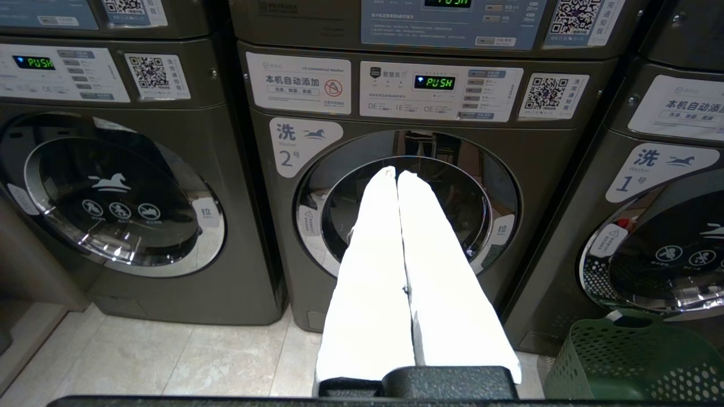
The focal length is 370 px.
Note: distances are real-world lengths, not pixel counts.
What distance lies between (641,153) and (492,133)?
11.28 inches

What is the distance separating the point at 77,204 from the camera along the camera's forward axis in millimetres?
967

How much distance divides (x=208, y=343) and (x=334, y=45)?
3.648 ft

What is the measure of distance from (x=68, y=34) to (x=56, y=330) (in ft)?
3.770

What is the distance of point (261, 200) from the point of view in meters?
1.005

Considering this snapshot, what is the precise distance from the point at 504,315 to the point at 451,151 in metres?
0.681

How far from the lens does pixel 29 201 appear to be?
3.153ft

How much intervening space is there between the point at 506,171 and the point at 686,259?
52.5 cm

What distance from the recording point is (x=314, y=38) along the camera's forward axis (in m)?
0.617

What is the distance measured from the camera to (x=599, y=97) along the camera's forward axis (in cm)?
68.8

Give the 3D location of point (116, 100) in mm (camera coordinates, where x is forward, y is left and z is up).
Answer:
(727, 481, 208)

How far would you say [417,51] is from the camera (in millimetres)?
617

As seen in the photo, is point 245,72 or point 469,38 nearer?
point 469,38

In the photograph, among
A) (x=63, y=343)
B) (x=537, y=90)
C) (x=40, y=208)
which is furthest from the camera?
(x=63, y=343)

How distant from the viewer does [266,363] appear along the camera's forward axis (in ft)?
4.048

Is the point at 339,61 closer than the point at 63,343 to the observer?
Yes

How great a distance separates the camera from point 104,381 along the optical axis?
1.187 metres

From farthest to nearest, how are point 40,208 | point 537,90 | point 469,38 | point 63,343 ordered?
point 63,343 → point 40,208 → point 537,90 → point 469,38

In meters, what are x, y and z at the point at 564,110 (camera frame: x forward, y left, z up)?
(0.686, -0.377, 0.179)

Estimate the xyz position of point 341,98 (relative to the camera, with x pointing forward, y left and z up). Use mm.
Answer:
(688, 37, 200)

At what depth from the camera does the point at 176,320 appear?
1.310 m

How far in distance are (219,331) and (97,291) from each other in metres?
0.423

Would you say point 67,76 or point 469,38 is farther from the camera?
point 67,76
